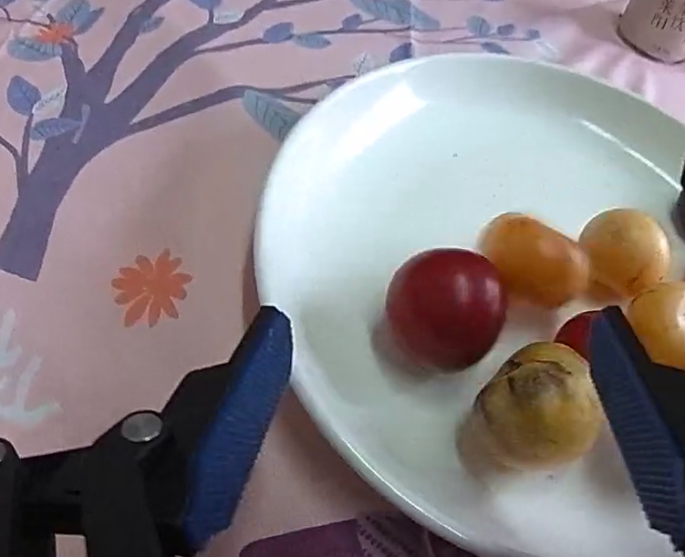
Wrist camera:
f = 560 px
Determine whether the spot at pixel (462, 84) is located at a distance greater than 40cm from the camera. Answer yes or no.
No
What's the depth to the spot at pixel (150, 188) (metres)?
~0.235m
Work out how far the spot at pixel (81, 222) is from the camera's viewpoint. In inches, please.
~8.6in
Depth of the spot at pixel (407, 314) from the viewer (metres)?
~0.166m
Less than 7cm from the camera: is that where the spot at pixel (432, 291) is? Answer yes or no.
No
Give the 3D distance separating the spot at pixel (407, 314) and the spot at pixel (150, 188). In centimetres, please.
~13.3cm
